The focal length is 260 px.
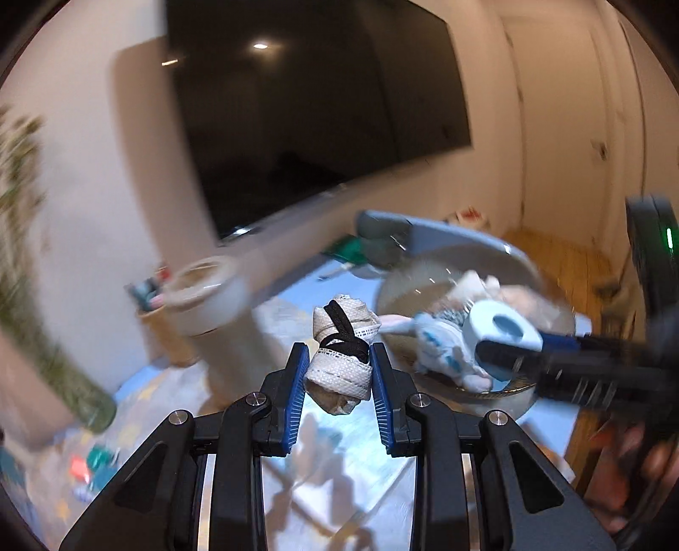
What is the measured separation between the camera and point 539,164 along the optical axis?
63.92 inches

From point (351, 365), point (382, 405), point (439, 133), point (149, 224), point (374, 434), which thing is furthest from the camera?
point (439, 133)

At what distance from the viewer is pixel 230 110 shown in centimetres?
29.6

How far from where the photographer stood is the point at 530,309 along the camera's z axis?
0.277m

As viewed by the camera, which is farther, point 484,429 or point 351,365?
point 351,365

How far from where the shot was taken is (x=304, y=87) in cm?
35.3

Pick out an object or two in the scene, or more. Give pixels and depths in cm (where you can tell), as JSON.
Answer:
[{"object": "blue-and-white cloth", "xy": [441, 346], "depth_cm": 20.2}, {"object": "large round bowl", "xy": [396, 288], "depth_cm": 37.4}, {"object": "blue patterned tablecloth", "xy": [340, 458], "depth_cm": 17.6}, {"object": "tall beige cylinder", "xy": [212, 305], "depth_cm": 16.9}, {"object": "dark screen", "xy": [314, 115], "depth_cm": 38.6}, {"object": "green bottle", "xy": [91, 405]}]

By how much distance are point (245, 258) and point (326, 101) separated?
343mm

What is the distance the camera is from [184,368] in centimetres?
36.5

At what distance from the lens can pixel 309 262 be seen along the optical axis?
59.8 centimetres

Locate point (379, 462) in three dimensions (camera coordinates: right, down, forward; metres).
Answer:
(0.034, 0.143, 0.171)

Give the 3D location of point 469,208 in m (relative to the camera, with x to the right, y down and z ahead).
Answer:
(0.703, -0.396, 1.215)

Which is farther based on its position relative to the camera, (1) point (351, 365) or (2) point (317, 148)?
(2) point (317, 148)

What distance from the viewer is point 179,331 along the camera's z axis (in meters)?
0.173

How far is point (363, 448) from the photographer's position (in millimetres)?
182

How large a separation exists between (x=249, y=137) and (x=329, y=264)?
32.3 cm

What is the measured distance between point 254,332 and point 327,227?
447 mm

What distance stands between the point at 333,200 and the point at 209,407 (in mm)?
505
